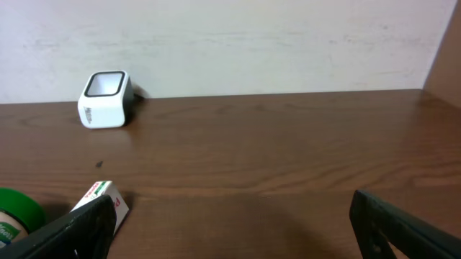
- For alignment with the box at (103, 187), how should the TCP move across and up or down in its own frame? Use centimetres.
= left 14.3 and down 10.0
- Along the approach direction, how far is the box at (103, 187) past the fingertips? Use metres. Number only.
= 0.140
